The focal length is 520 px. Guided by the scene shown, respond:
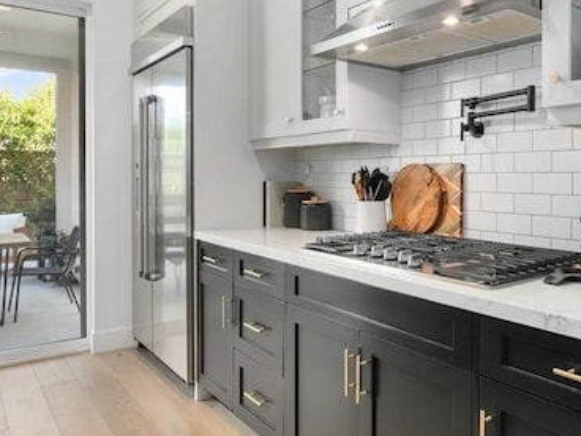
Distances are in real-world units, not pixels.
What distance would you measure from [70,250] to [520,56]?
330 centimetres

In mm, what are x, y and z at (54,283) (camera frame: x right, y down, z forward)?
(-1612, 439, 3941)

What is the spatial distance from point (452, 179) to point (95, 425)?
207 cm

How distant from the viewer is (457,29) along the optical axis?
178 centimetres

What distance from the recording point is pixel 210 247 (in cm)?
282

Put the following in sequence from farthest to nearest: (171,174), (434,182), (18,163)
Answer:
(18,163), (171,174), (434,182)

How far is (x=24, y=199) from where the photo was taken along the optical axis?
377cm

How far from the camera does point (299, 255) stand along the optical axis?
6.69 feet

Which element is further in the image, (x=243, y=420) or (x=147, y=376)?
(x=147, y=376)

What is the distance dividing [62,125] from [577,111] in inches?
137

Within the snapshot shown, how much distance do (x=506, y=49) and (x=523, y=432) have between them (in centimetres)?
142

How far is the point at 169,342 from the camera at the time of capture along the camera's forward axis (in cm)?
324

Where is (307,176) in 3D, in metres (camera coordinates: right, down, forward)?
(0.11, -0.26, 3.23)

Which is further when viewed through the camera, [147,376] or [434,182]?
[147,376]

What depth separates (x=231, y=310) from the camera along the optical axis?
8.50 feet

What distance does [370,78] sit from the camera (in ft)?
7.93

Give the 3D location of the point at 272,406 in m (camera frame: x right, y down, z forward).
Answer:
(-0.06, 0.79, 2.30)

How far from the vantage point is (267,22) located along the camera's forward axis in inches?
113

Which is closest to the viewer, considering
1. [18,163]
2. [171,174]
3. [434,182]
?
[434,182]

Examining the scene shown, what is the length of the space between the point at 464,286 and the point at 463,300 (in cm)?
7

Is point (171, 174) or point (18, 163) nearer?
point (171, 174)

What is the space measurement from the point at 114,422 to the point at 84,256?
155 cm

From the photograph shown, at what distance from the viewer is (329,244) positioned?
2.14m
